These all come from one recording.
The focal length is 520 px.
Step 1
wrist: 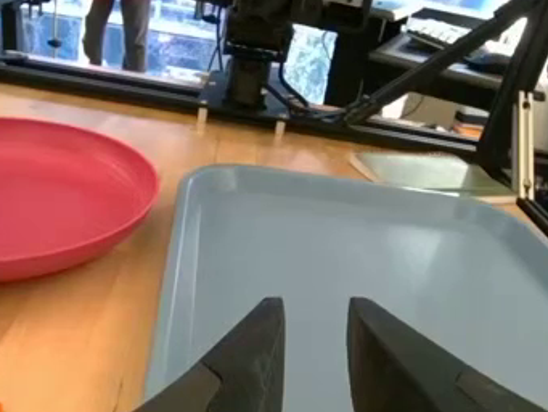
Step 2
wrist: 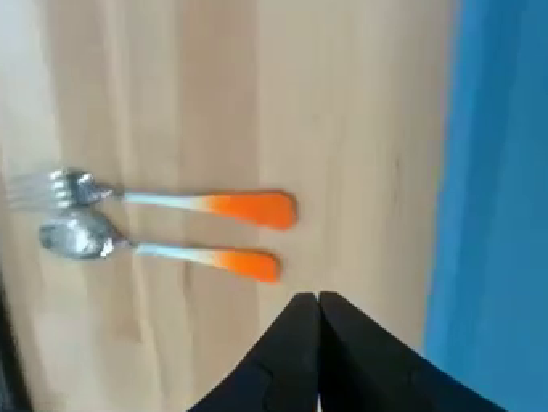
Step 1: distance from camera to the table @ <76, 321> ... 32 centimeters
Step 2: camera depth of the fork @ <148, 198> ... 31 centimeters
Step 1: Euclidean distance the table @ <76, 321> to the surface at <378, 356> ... 28 centimeters
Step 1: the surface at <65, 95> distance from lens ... 70 centimeters
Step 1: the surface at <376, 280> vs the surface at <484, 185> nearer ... the surface at <376, 280>
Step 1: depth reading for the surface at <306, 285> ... 40 centimeters
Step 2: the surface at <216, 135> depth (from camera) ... 28 centimeters
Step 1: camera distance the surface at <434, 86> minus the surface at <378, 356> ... 95 centimeters
